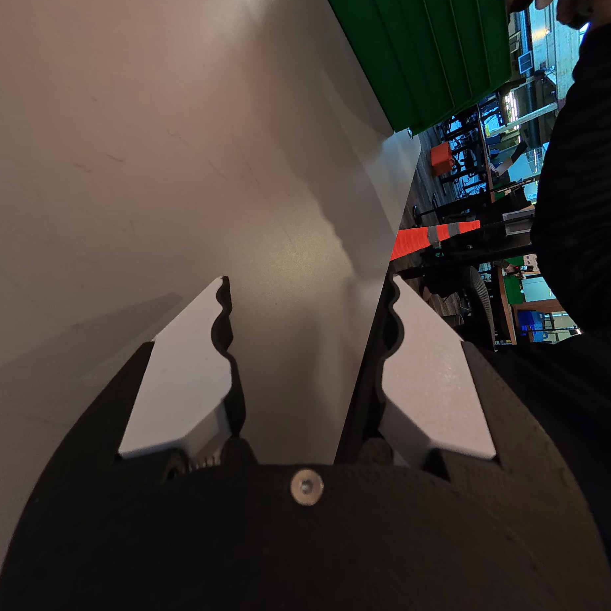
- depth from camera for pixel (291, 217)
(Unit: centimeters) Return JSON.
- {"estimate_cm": 22.8}
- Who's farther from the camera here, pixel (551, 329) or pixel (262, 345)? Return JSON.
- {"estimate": "pixel (551, 329)"}
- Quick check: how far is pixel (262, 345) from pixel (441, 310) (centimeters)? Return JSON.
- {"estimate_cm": 374.1}
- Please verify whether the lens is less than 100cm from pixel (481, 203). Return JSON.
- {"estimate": false}
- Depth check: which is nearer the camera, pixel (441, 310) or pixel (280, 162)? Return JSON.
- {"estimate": "pixel (280, 162)"}
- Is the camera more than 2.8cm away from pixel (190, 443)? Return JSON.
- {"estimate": true}
